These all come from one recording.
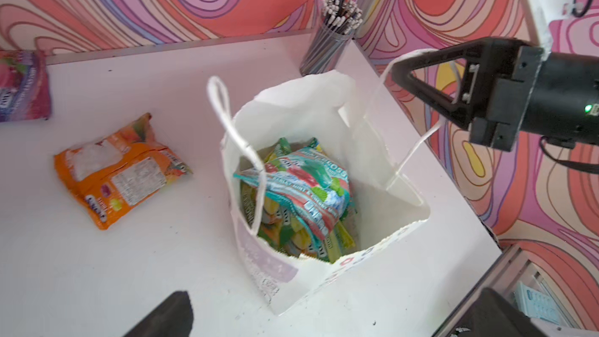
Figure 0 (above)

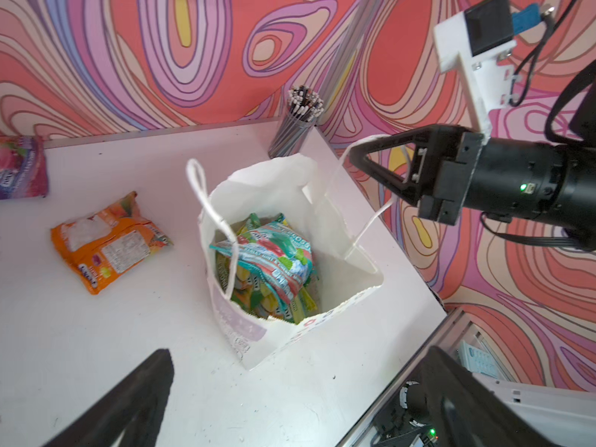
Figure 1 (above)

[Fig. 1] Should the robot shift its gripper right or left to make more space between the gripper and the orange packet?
right
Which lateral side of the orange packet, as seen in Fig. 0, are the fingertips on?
right
